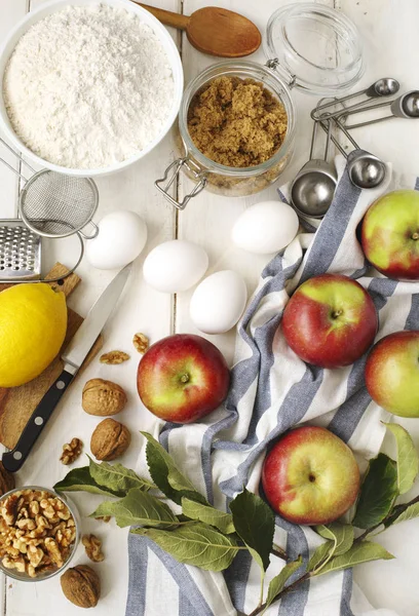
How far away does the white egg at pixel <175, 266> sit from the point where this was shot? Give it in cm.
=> 83.6 centimeters
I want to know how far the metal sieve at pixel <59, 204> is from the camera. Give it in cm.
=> 88.3 centimeters
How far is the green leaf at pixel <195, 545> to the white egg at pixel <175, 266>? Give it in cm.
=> 23.3 centimeters
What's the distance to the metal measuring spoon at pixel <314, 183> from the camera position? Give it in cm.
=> 87.5 centimeters
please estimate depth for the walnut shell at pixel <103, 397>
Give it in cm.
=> 83.8 centimeters
